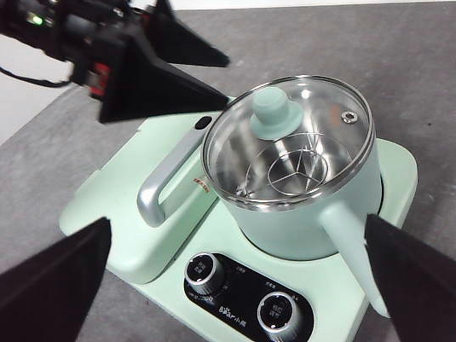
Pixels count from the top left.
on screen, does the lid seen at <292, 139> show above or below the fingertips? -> Above
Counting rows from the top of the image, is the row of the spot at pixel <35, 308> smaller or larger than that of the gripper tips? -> Larger
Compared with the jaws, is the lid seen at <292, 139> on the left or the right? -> Right
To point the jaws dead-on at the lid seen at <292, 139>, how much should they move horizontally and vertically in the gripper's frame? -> Right by 4.9 cm / down by 5.6 cm
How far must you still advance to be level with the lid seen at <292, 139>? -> 21.8 cm
